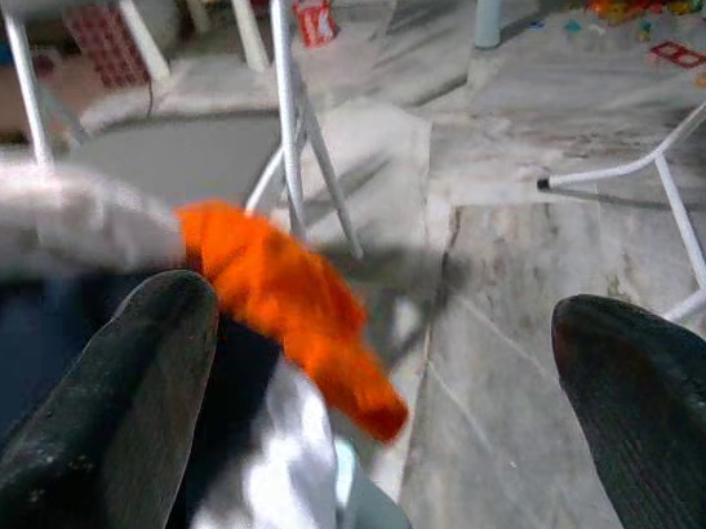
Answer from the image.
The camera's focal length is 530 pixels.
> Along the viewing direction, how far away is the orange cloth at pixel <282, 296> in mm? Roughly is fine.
The depth is 286 mm.
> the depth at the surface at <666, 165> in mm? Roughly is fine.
That's 944 mm.
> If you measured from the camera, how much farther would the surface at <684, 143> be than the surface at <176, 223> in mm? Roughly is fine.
Close to 896 mm.
